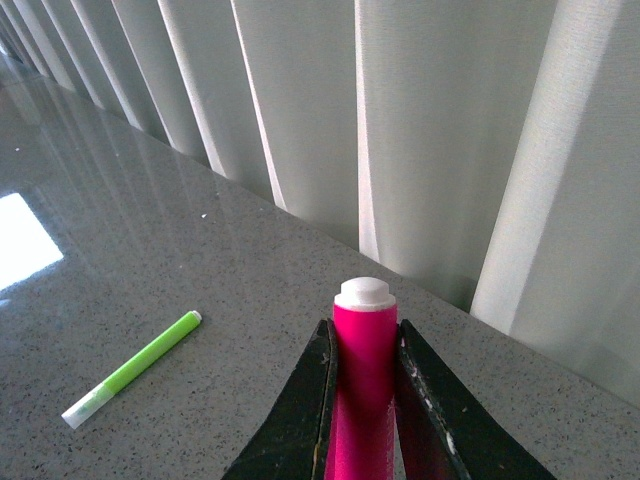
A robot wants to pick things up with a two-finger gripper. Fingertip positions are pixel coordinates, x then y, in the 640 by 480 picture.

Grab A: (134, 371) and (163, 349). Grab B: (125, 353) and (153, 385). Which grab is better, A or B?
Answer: B

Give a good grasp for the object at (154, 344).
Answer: [[127, 355], [153, 381]]

